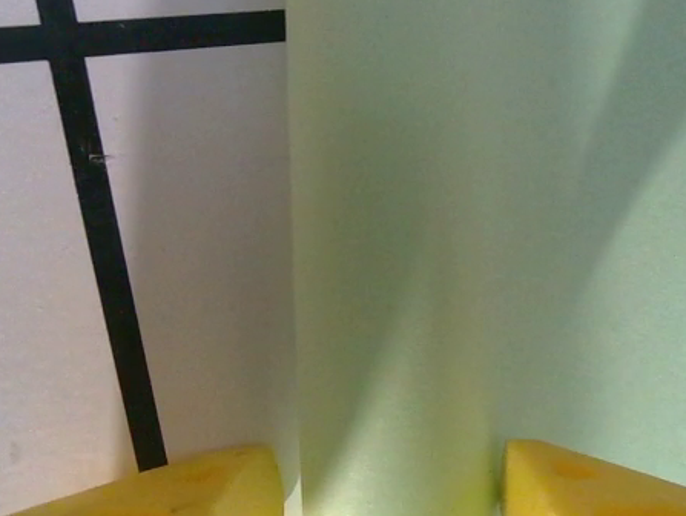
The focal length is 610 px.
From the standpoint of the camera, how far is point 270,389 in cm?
8.9

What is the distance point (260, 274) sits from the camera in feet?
0.278

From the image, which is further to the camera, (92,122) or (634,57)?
(634,57)

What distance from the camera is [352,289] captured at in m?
0.084

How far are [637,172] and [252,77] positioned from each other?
6.5 cm

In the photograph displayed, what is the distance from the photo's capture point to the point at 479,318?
92mm

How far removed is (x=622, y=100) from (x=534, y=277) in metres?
0.032

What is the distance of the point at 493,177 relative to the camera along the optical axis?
88 mm

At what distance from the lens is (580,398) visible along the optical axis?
107mm

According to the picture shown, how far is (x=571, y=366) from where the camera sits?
0.343 feet

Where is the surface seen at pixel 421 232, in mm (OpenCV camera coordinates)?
(11, -4, 84)

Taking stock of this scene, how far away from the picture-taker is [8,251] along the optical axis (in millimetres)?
75

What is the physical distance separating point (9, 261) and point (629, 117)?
0.306 feet

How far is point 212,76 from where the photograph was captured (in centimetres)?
7.7

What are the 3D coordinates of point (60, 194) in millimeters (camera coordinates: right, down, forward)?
(-34, -8, 75)

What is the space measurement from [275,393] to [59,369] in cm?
2.9

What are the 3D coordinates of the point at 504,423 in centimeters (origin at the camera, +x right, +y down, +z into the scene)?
(2.7, 2.7, 9.9)

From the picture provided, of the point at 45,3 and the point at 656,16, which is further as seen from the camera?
the point at 656,16

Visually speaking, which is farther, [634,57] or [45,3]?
[634,57]

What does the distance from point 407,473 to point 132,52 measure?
69mm
